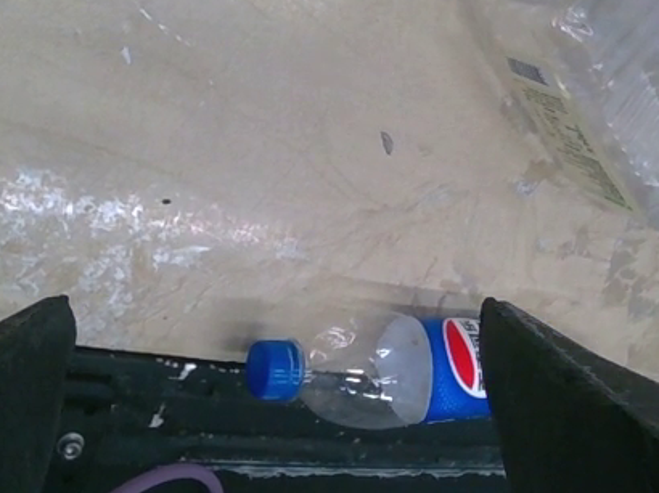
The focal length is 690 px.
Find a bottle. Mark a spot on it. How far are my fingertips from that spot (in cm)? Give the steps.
Where the fingertips would meet: pixel (275, 310), depth: about 14.8 cm
Bottle: pixel (384, 374), depth: about 36.0 cm
Forward = object depth - fingertip depth = 36.0 - 14.8 = 21.2 cm
Right of the fingertips: about 4.6 cm
Down from the fingertips: about 6.8 cm
Total distance = sqrt(forward^2 + right^2 + down^2) = sqrt(21.2^2 + 4.6^2 + 6.8^2) = 22.7 cm
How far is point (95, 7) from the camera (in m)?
0.29
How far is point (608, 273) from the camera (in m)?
0.50
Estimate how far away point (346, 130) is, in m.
0.36
